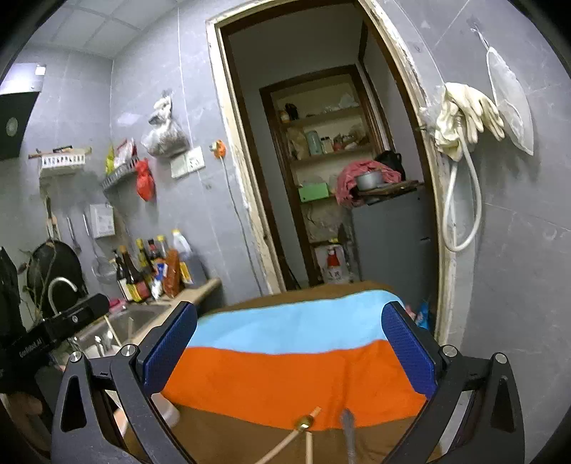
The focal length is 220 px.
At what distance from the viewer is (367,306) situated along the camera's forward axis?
416mm

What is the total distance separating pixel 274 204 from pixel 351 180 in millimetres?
757

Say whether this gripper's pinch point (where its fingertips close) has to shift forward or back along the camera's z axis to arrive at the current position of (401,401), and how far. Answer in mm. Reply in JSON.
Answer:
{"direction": "forward", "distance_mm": 75}

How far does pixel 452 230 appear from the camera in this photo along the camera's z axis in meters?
0.638

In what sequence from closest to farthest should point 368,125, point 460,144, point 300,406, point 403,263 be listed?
1. point 300,406
2. point 460,144
3. point 403,263
4. point 368,125

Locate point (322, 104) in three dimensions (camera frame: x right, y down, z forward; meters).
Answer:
(0.343, -1.321, 1.810)

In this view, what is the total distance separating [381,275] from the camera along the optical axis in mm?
1122

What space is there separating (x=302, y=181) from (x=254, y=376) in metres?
1.906

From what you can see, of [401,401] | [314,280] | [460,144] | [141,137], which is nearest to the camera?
[401,401]

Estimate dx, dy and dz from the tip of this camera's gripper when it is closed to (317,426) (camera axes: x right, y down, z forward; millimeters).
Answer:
(38, 202, 75)

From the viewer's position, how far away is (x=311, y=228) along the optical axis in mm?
2099

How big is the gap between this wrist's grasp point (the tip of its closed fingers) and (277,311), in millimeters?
389

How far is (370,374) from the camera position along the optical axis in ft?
0.878

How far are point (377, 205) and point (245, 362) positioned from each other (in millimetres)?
950

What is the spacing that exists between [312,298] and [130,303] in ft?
2.811

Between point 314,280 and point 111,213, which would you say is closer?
point 111,213

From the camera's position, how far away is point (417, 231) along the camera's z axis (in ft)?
3.397

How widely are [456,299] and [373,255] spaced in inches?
19.88

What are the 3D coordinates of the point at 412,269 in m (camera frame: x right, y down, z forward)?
(0.705, 0.163, 1.086)

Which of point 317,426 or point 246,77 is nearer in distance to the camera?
point 317,426

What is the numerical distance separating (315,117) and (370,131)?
0.526m

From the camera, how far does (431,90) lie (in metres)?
0.519

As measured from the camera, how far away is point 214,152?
753 mm

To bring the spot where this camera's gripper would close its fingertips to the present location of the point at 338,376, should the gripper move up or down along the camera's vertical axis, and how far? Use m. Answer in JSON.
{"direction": "down", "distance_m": 0.172}

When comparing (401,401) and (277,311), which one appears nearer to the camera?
(401,401)

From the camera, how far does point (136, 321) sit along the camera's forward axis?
2.414 ft

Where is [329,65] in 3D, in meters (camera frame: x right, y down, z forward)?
(0.396, -1.646, 1.543)
